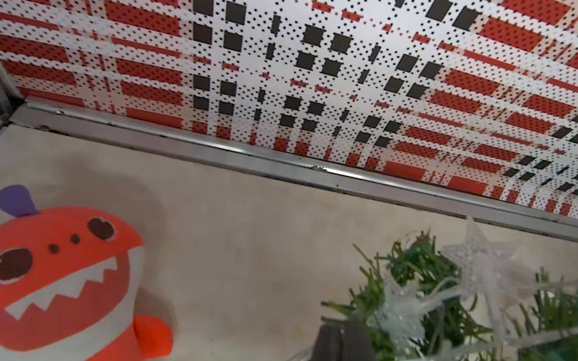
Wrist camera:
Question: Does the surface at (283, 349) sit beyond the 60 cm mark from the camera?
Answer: no

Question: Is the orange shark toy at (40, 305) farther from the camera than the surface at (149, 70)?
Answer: no

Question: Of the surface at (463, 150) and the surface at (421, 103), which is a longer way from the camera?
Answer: the surface at (463, 150)

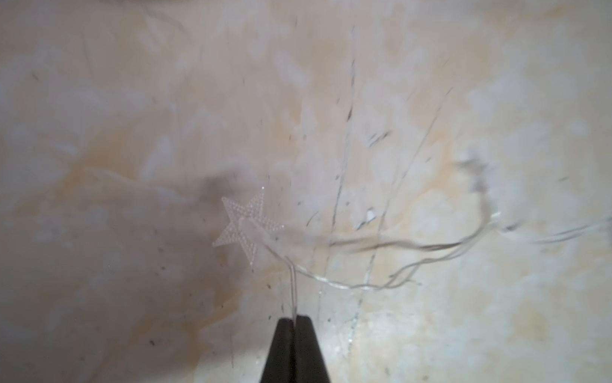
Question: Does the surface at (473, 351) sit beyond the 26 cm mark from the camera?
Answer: no

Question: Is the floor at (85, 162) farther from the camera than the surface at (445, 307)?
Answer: no

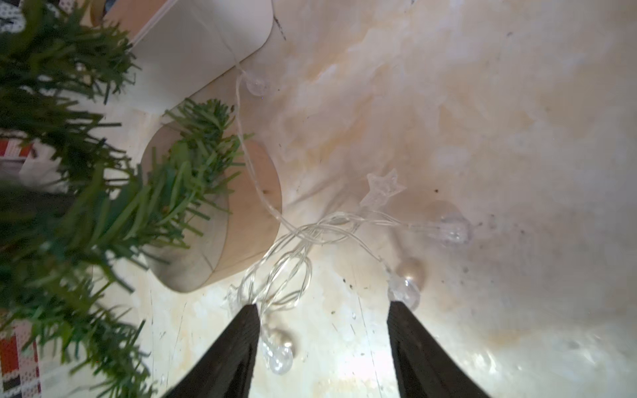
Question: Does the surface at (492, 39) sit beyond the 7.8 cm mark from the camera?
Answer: yes

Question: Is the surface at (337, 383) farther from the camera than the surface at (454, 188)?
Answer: yes

